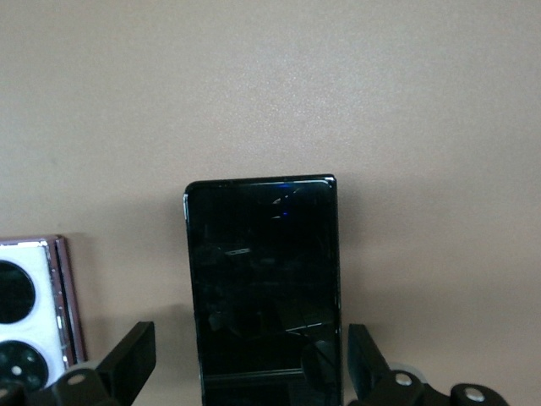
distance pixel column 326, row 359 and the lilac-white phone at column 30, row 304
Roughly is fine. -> Around 0.15 m
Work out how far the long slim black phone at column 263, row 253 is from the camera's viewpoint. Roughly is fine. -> Around 0.15 m
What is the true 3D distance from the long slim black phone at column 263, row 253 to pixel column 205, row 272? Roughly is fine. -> Around 0.03 m
